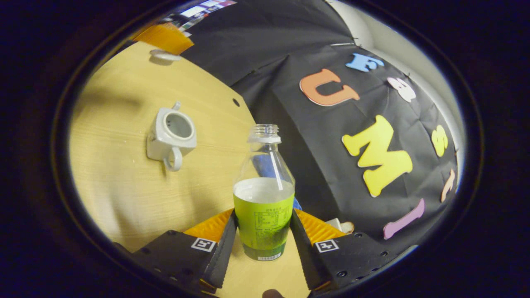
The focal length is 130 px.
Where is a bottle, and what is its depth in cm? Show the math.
Position in the image: (263, 182)
Endpoints: (233, 192), (294, 192)
Size in pixels = 294 - 233 = 61 px
Real size: about 5.4 cm
Depth = focal length * real size / size in pixels = 130 * 5.4 / 61 = 11.5 cm
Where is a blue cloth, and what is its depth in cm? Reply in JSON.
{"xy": [262, 162], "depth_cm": 11.5}
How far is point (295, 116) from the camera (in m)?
0.674
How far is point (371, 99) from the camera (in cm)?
54.3
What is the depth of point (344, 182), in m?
0.512
